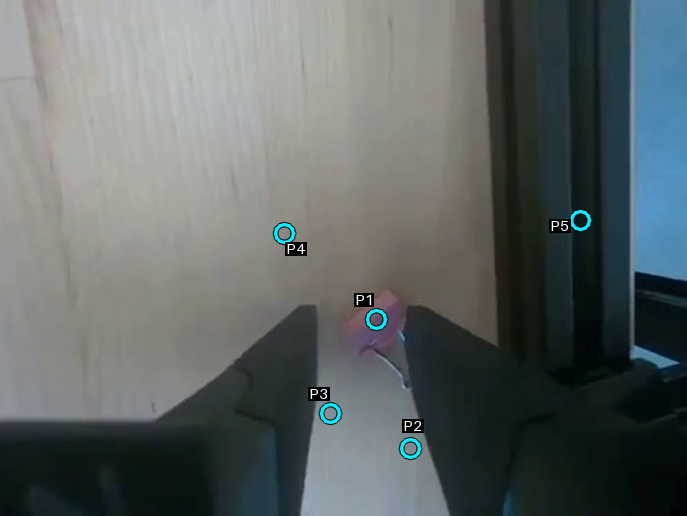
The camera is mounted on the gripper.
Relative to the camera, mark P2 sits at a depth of one hundred seventeen millimetres.
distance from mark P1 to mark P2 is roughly thirty-five millimetres
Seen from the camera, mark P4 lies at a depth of one hundred five millimetres.
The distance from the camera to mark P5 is one hundred five millimetres.
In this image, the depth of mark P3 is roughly one hundred twelve millimetres.
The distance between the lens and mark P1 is one hundred eleven millimetres.
